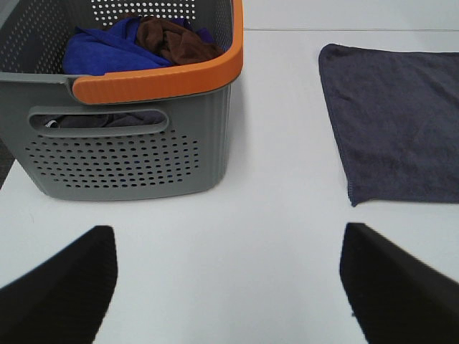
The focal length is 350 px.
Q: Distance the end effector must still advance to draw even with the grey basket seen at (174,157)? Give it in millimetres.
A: approx. 247 mm
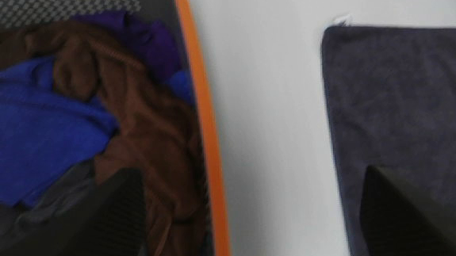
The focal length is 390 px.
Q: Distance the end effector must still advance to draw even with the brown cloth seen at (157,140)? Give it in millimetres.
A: approx. 235 mm
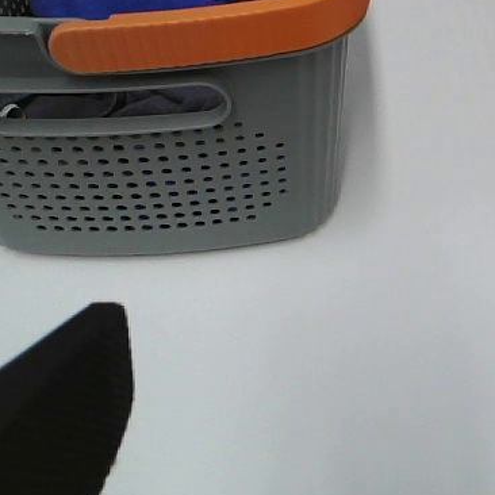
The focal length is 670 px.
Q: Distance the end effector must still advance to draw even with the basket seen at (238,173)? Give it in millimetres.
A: approx. 247 mm
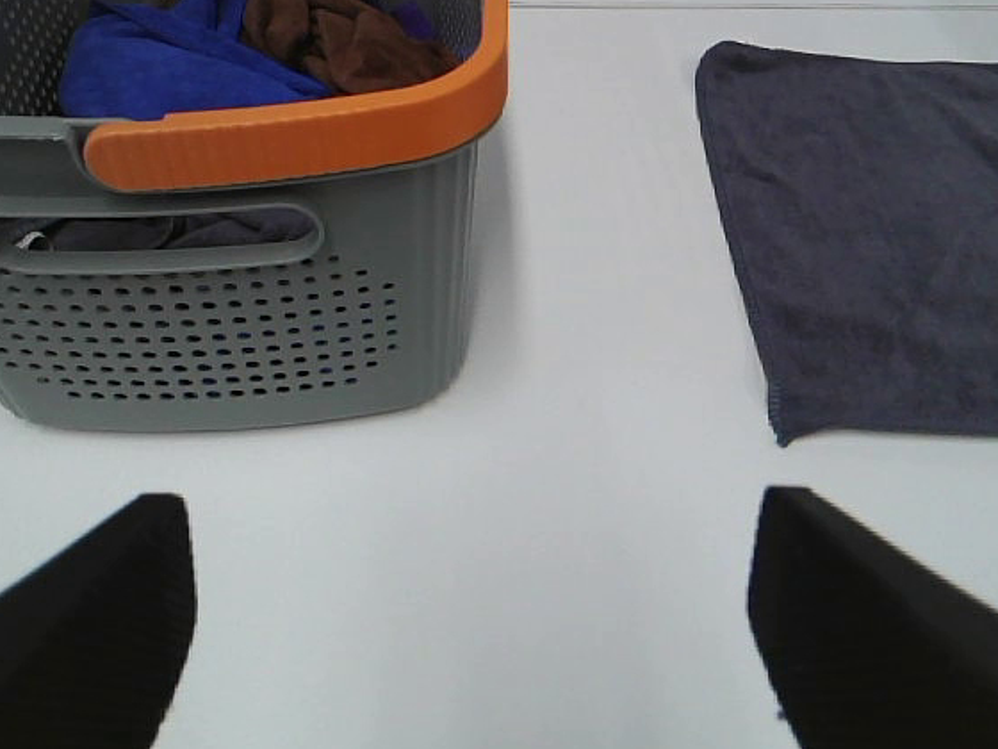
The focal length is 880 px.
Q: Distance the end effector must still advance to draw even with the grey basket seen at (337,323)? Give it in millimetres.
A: approx. 247 mm
